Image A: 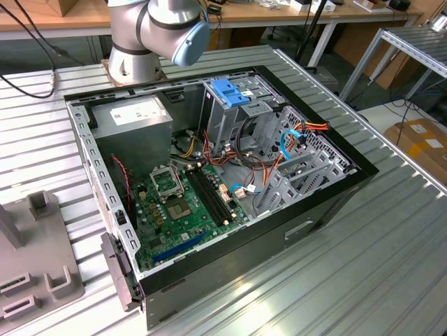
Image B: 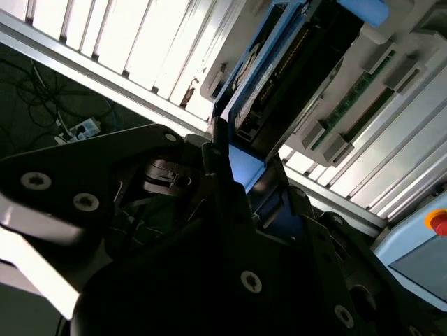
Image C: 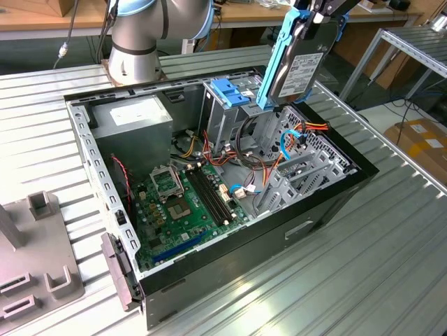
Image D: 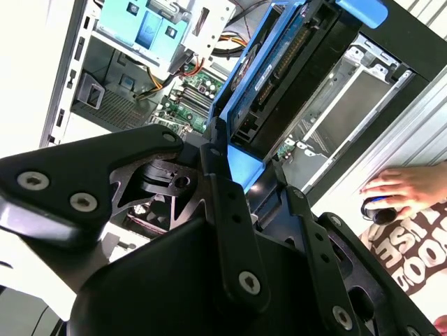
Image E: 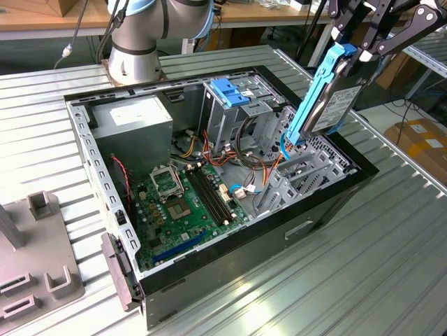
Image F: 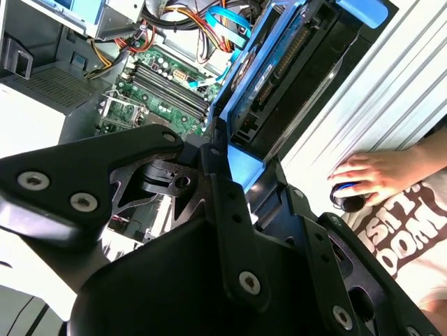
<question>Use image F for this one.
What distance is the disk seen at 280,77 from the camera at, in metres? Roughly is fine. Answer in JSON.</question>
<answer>{"result_m": 0.13}</answer>
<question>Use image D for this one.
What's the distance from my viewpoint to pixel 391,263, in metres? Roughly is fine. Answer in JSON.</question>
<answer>{"result_m": 0.75}</answer>
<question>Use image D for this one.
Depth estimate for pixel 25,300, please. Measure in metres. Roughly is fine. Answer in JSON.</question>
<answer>{"result_m": 1.26}</answer>
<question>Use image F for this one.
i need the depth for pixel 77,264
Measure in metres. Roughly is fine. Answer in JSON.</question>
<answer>{"result_m": 0.06}</answer>
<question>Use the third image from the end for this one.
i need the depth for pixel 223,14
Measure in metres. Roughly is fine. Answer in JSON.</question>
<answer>{"result_m": 0.28}</answer>
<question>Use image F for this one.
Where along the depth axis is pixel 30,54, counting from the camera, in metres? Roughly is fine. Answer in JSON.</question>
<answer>{"result_m": 0.31}</answer>
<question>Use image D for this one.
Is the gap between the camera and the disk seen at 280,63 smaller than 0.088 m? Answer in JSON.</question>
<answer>{"result": false}</answer>
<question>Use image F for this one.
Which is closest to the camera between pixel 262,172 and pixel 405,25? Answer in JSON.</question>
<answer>{"result": "pixel 262,172"}</answer>
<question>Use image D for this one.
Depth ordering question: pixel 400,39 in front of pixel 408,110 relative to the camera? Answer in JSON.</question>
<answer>{"result": true}</answer>
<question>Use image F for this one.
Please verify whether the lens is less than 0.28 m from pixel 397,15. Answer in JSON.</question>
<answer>{"result": false}</answer>
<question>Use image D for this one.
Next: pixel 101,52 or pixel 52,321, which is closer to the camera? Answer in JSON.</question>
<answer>{"result": "pixel 101,52"}</answer>
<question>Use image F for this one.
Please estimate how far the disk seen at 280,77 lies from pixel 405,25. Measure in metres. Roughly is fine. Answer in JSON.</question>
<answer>{"result_m": 0.42}</answer>
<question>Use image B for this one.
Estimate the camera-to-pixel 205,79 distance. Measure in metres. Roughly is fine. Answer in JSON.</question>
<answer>{"result_m": 0.33}</answer>
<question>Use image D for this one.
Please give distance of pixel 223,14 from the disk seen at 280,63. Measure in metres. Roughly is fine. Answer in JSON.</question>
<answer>{"result_m": 0.19}</answer>
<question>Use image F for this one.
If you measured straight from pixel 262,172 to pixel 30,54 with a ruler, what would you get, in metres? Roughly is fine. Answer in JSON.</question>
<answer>{"result_m": 0.32}</answer>
